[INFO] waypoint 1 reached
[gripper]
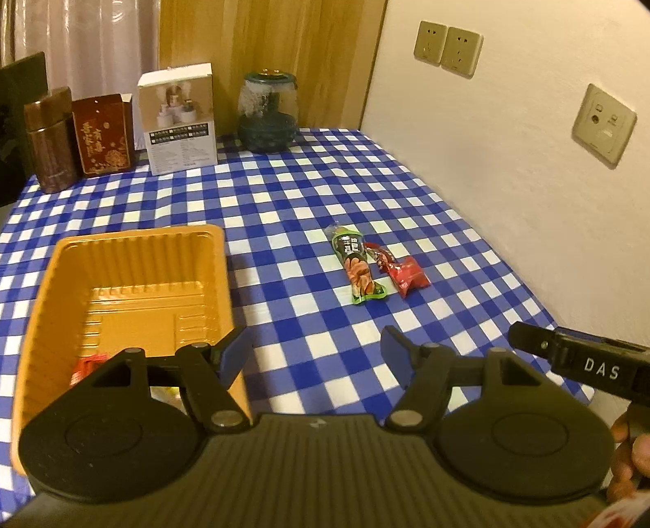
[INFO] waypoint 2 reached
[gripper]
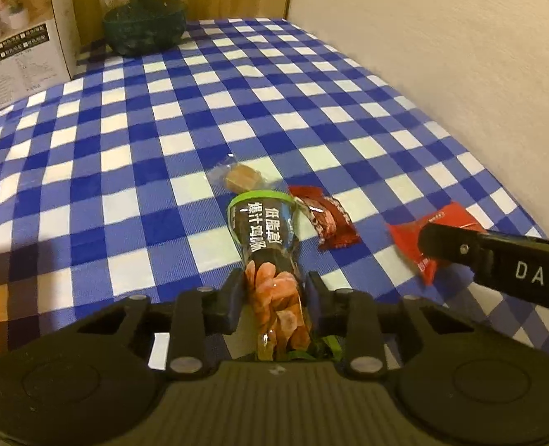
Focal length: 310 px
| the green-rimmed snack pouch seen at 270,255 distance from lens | 15.7 cm |
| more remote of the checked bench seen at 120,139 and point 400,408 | the checked bench seen at 120,139 |
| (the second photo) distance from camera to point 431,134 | 29.7 cm |
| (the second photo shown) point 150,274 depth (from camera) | 17.2 cm |
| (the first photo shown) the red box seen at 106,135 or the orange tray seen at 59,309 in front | the orange tray |
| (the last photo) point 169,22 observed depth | 32.7 cm |
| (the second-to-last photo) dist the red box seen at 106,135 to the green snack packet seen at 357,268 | 50.1 cm |
